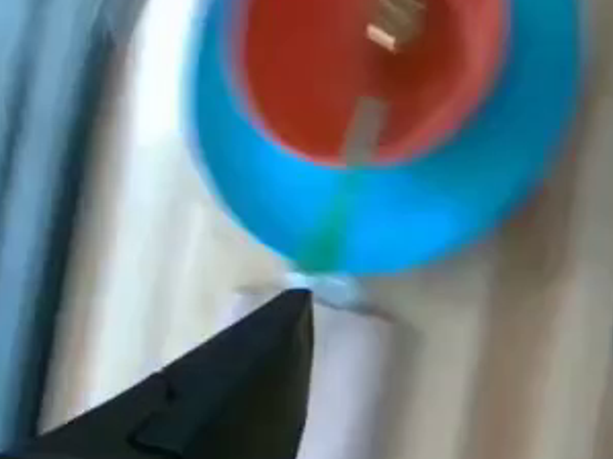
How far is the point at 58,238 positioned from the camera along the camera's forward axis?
53.5 centimetres

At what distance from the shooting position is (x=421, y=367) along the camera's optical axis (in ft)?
1.25

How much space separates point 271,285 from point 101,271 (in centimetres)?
15.3

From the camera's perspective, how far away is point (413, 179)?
1.234ft

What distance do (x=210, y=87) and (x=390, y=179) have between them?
0.14m

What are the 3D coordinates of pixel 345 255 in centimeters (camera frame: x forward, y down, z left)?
(38.2, 1.4, -2.3)

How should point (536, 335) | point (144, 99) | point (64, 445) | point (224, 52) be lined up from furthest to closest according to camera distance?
point (144, 99)
point (224, 52)
point (536, 335)
point (64, 445)

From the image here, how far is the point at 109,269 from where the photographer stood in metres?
0.52

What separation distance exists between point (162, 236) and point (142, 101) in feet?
0.33

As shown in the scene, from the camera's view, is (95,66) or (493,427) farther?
(95,66)

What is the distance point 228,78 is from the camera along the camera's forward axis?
44.3 cm

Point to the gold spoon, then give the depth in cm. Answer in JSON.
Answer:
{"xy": [398, 9], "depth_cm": 36.1}

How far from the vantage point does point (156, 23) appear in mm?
502

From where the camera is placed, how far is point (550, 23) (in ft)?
1.06

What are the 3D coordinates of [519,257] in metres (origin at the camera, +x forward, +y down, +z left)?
(0.351, 0.015, -0.117)

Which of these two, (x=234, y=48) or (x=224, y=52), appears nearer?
(x=234, y=48)

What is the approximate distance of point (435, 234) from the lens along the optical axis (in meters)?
0.36

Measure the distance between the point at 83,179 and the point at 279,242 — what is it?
207 mm
